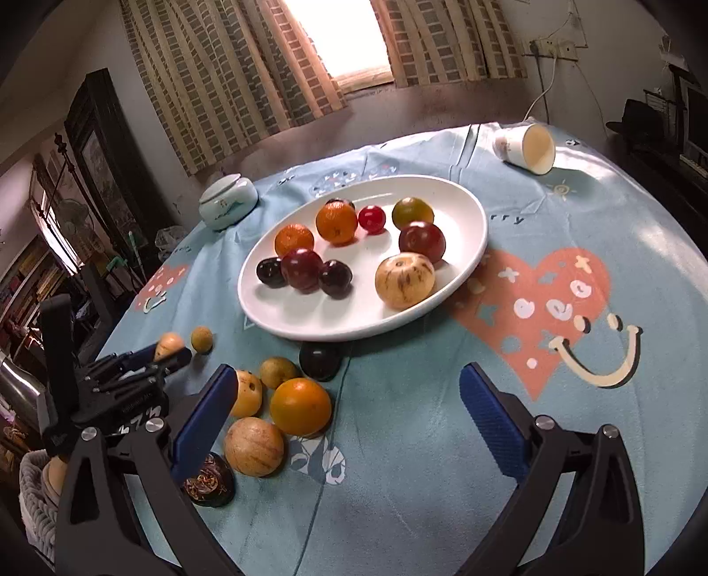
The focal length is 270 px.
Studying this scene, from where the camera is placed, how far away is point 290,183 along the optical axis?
1.730 feet

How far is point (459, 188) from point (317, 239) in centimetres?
17.9

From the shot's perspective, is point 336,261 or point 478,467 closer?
point 478,467

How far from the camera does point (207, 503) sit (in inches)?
4.90

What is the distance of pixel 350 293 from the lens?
0.793 feet

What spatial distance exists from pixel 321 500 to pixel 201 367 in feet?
0.615

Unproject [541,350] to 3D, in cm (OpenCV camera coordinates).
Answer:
(12.5, 4.0, 14.3)

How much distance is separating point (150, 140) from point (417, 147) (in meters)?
1.527

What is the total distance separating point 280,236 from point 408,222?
14.1 centimetres

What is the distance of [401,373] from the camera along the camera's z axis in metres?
0.174

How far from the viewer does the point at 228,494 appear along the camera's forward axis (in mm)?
135

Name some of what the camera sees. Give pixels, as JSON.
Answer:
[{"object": "white oval plate", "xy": [468, 247]}]

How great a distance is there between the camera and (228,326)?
0.276m

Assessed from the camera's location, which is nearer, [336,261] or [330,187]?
[336,261]

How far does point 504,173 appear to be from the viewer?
31.2cm

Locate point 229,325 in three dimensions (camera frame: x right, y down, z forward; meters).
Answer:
(-0.133, 0.040, 0.277)

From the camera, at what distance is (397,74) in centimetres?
67.6

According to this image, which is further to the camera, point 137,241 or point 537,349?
point 137,241
